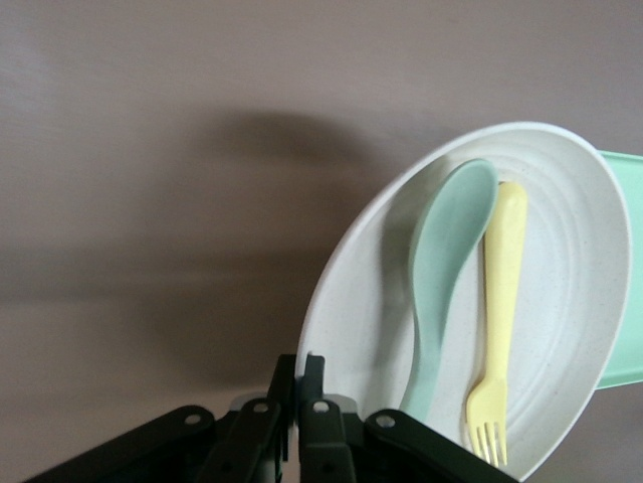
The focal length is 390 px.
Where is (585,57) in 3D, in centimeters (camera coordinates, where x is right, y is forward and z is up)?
(20.9, 30.9, 15.0)

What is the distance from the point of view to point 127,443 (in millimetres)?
102

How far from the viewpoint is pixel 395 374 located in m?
0.21

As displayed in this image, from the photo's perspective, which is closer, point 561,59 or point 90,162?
point 90,162

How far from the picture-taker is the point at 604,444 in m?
0.42

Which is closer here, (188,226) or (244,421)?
(244,421)

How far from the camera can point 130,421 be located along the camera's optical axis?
0.910ft

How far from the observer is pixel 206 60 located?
223 mm

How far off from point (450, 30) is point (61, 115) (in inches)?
9.76

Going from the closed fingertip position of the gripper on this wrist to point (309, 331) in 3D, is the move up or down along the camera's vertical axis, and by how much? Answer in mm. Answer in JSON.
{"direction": "up", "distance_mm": 29}

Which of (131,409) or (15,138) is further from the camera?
(131,409)

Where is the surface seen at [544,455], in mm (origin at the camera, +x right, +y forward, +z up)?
(136, 239, -130)

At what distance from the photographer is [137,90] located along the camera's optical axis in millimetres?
217

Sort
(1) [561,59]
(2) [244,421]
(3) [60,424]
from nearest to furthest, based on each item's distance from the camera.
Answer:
(2) [244,421]
(3) [60,424]
(1) [561,59]

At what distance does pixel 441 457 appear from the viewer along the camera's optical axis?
0.318ft

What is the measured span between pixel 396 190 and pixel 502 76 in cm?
19.2

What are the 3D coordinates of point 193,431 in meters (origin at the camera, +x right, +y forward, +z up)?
(-0.036, 0.107, -0.051)

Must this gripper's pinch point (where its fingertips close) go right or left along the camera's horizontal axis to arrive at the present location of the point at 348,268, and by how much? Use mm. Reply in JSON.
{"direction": "right", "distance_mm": 21}

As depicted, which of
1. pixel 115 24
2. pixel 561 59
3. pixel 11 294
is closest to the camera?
pixel 115 24

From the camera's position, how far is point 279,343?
0.30 meters

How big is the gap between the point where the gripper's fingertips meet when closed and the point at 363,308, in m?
0.05

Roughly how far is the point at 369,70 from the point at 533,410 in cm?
24.4

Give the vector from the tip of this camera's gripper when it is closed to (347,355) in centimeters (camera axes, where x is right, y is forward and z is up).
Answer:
(2.1, 2.4, 0.9)

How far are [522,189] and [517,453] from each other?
0.16 metres

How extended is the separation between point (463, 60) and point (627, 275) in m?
0.18

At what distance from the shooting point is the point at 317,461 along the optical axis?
0.09m

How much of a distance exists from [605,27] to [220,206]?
32.9cm
